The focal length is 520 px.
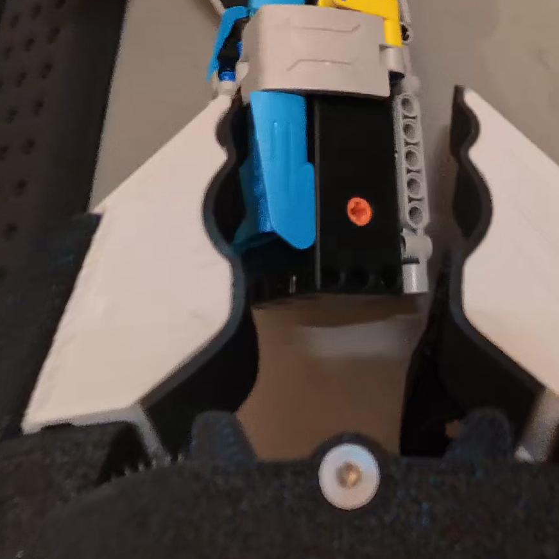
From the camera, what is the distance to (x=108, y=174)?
0.881ft

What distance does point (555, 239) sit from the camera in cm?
8.0

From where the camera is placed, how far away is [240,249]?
5.34 inches

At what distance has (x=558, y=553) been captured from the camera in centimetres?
5.1

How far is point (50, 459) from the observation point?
0.223 ft

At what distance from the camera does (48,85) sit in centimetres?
27.5

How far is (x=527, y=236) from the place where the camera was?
0.266 ft

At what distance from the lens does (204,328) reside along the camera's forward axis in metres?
0.077
